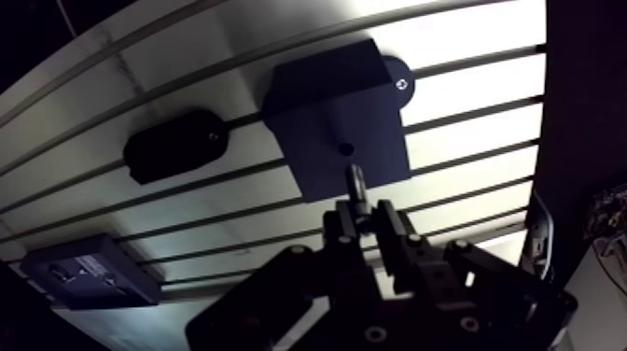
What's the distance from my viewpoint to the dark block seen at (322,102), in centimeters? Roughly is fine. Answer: 19 centimeters or so.
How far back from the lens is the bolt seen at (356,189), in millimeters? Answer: The camera is 191 millimeters from the bolt seen at (356,189).
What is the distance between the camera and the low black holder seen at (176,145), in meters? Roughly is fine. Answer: Approximately 0.28 meters.
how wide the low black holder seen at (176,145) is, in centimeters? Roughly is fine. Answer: Probably around 5 centimeters.
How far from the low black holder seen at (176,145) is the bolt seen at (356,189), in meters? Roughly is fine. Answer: It comes to 0.16 meters.
